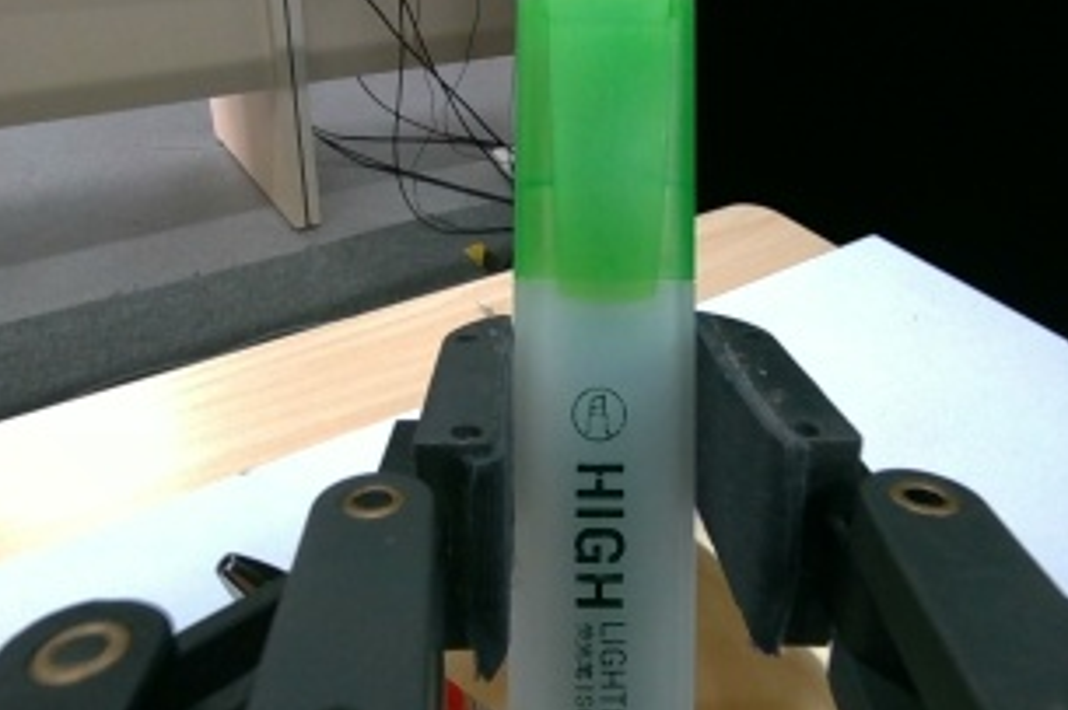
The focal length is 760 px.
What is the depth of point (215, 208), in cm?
174.0
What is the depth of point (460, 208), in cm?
182.8
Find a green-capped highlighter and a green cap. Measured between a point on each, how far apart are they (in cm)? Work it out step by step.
Green-capped highlighter: pixel (604, 246), depth ≈ 8.6 cm
Green cap: pixel (604, 54), depth ≈ 8.3 cm
Difference in the image plane ≈ 2.1 cm
Depth difference = 8.6 − 8.3 = 0.3 cm
Straight-line distance = √(difference in the image plane² + depth difference²) = √(2.1² + 0.3²) = 2.1 cm
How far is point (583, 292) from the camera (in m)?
0.09
